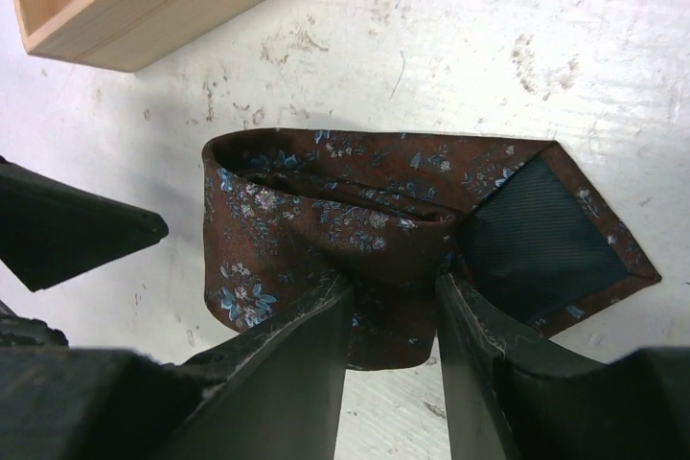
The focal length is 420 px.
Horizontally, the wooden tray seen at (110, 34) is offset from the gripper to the left.
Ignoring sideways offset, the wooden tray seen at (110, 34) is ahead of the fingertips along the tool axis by 128 mm.
